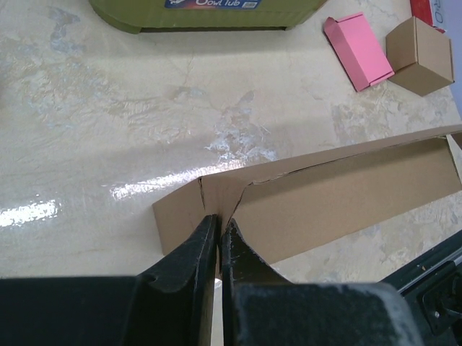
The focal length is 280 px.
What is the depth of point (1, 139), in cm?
27.6
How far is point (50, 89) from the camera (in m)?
0.302
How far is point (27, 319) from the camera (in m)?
0.030
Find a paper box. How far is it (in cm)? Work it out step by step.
Location: (350, 35)
Opposite edges: (341, 19), (376, 83)
Apparent span = √((376 - 341)² + (83 - 19)²) = 73 px
Actual span ≈ 12.7 cm
Depth = focal length × actual span / apparent span = 280 × 12.7 / 73 = 48.7 cm
